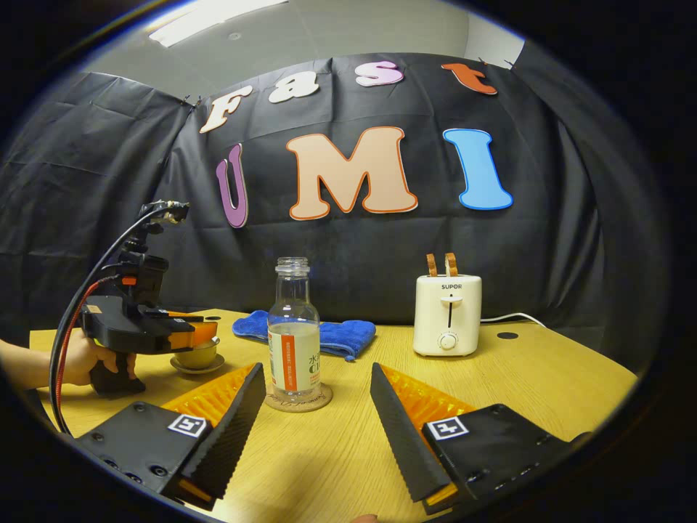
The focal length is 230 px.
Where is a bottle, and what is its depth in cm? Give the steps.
Location: (293, 327)
Edge pixels: (268, 330), (319, 330)
Span in the image = 319 - 268 = 51 px
Actual span ~ 5.7 cm
Depth = focal length * actual span / span in the image = 230 * 5.7 / 51 = 25.7 cm
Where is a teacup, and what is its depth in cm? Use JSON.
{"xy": [199, 356], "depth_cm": 28.5}
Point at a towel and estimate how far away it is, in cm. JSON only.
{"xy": [337, 335], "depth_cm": 44.5}
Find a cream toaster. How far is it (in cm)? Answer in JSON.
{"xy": [447, 314], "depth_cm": 37.2}
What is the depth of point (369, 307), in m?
0.639
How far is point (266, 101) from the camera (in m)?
0.707
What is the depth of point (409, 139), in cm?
56.1
